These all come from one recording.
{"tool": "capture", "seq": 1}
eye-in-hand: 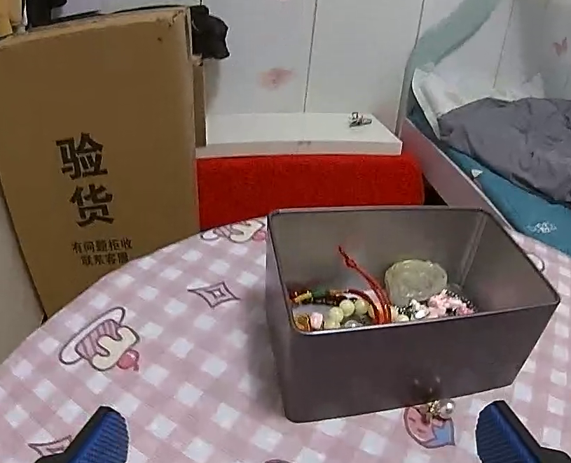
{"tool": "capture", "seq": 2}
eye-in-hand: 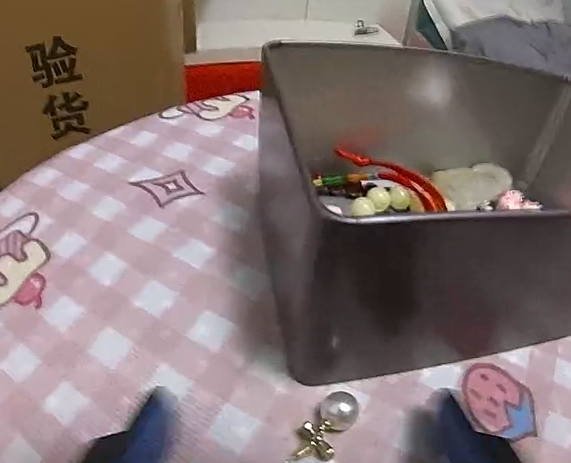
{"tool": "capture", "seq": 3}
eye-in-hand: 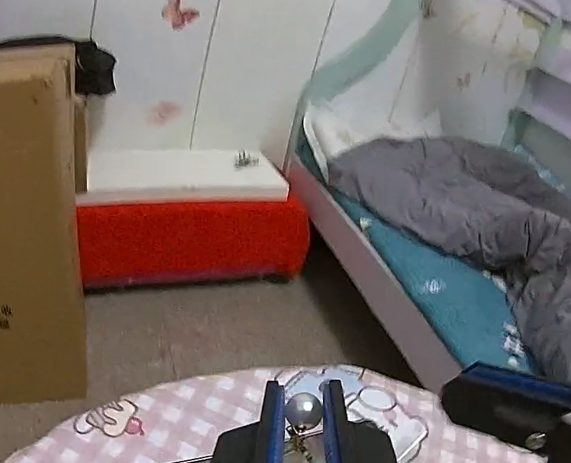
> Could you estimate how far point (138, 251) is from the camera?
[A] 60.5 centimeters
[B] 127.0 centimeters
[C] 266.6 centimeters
[B]
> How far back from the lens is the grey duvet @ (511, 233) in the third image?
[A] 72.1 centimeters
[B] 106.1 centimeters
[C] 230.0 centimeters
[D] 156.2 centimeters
[B]
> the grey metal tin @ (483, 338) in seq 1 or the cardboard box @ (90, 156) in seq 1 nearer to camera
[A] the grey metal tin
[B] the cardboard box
[A]
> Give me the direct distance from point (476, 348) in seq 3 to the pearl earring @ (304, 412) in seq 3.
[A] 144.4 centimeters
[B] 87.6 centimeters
[B]
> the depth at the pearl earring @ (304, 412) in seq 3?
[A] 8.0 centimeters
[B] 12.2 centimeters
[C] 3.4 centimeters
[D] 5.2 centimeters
[B]
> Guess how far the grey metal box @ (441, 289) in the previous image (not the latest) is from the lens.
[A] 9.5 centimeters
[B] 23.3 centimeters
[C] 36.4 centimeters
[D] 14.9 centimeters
[A]
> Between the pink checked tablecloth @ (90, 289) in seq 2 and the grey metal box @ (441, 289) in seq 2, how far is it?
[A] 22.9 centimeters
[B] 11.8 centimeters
[B]
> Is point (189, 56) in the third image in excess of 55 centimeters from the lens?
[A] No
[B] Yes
[B]
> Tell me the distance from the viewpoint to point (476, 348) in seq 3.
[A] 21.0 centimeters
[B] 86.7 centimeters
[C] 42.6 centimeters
[B]
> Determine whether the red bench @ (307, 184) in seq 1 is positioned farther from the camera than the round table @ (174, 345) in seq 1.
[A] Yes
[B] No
[A]
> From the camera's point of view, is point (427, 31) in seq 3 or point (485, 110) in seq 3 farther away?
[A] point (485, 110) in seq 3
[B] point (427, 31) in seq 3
[A]
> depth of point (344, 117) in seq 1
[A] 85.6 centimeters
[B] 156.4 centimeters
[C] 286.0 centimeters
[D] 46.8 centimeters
[B]
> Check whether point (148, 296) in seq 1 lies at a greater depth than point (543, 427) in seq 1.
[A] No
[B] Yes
[B]
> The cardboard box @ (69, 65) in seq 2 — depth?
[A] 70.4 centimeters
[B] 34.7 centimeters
[A]
